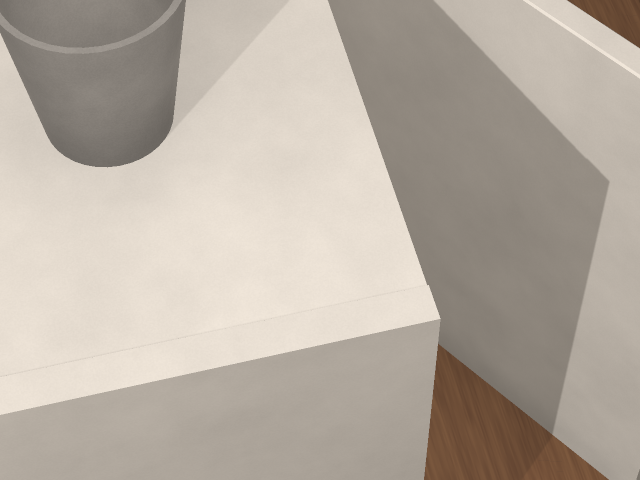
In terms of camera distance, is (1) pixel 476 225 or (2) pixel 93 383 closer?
(2) pixel 93 383

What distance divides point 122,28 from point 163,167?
0.209 ft

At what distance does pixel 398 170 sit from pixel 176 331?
1.018ft

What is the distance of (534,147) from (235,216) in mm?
200

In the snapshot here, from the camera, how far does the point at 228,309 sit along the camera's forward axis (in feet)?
2.235

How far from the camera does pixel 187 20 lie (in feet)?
2.526

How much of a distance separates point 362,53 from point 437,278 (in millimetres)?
161

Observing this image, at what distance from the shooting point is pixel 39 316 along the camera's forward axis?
679mm

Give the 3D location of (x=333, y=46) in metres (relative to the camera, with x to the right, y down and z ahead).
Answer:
(0.006, -0.086, 0.761)

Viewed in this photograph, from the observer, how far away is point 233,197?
28.07 inches

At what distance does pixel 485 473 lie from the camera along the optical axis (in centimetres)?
100.9

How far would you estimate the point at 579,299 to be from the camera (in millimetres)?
903

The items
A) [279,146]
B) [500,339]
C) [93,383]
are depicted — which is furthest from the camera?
[500,339]

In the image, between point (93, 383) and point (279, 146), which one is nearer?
point (93, 383)

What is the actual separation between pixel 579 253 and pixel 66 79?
0.321 metres

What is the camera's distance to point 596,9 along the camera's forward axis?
1221 millimetres

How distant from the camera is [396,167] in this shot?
95.9cm

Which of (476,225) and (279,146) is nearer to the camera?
(279,146)

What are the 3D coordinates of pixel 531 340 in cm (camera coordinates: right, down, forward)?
(11.9, 5.7, 96.8)

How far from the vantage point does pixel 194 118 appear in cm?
73.7

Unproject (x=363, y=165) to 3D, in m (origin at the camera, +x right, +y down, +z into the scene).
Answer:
(0.018, -0.031, 0.723)

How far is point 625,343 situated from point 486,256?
0.096 metres

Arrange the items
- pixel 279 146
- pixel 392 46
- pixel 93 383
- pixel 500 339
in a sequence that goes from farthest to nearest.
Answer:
pixel 500 339 → pixel 392 46 → pixel 279 146 → pixel 93 383
